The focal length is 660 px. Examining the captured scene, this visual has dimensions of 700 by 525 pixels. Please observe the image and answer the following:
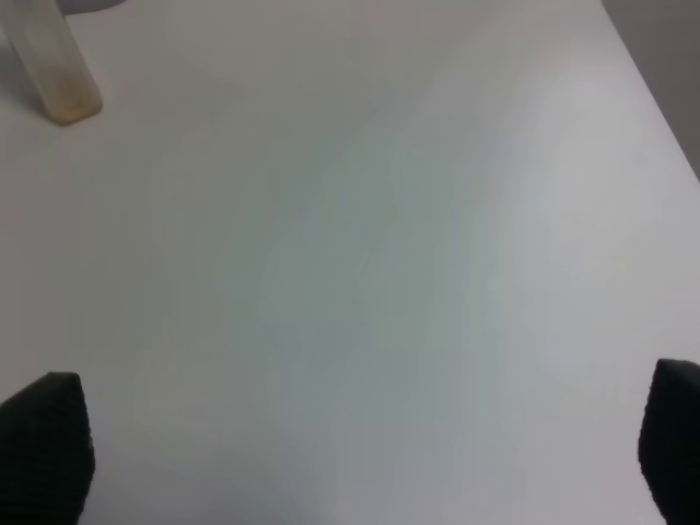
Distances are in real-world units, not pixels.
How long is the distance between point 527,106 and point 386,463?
345mm

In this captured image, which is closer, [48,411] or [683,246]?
[48,411]

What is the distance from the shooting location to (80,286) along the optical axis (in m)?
0.460

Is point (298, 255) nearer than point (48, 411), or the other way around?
point (48, 411)

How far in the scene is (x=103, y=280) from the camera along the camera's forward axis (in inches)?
18.23

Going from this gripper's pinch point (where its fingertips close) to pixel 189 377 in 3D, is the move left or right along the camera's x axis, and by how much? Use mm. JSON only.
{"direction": "left", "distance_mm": 104}

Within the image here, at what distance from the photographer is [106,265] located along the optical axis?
471mm

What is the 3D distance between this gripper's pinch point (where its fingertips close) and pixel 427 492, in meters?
0.277

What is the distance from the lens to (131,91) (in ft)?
1.934

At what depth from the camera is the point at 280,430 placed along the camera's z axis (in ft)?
1.304

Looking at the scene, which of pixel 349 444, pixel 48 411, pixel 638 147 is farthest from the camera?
pixel 638 147

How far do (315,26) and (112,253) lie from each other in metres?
0.315

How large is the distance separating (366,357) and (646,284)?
203 mm

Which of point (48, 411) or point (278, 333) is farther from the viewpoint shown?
point (278, 333)

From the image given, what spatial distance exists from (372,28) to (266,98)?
14.3 cm

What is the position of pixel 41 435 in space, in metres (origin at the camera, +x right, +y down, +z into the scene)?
(-0.046, 0.025, 0.099)

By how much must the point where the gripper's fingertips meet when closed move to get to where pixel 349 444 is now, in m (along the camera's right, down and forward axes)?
(-0.004, 0.077, 0.272)

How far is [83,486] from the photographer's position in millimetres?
113

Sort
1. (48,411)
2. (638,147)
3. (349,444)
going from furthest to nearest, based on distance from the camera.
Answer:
1. (638,147)
2. (349,444)
3. (48,411)

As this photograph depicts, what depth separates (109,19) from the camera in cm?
65.7

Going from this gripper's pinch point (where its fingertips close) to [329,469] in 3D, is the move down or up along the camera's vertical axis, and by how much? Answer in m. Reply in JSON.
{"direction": "down", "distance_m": 0.088}

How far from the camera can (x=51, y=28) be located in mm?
498

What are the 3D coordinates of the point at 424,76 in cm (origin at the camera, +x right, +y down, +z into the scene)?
(6.6, -17.0, 60.8)

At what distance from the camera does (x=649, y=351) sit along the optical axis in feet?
1.420

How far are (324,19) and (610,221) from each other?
0.344 meters

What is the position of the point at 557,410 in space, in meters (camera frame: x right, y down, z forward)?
(0.124, 0.089, 0.407)

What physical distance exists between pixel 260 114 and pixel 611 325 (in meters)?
0.328
